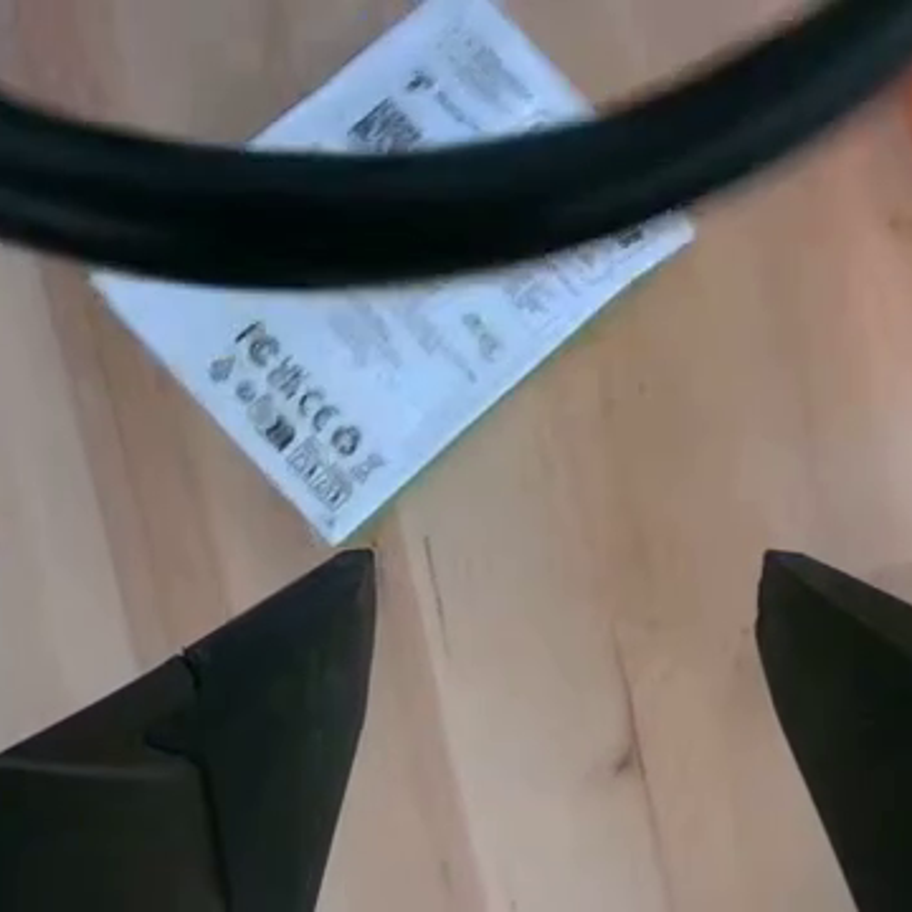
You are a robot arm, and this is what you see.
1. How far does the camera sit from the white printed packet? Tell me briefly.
I'd estimate 19 cm.
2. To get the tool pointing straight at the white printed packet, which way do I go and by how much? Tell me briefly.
Translate 5 cm to the left and 1 cm up.
